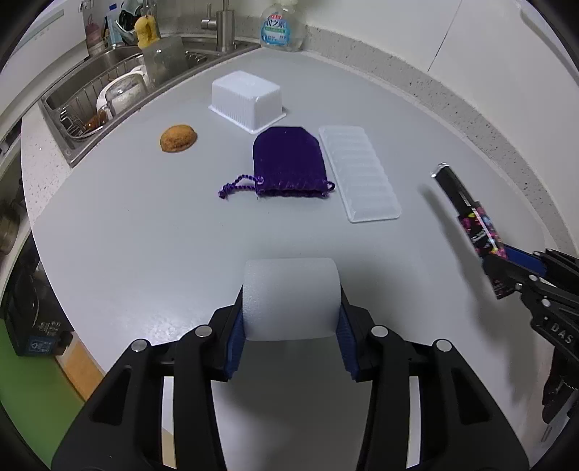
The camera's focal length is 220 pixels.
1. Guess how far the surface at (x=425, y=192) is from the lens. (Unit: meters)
Close to 0.201 m.
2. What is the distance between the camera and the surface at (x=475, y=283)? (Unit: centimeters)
Looks like 16.3 cm.
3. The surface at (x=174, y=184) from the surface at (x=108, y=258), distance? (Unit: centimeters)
Estimated: 8.4 cm.
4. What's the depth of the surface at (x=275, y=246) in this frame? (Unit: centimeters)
It's about 15.6 cm away.
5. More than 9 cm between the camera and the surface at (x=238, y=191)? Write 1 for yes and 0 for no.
1
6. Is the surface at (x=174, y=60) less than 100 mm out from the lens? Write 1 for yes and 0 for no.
0
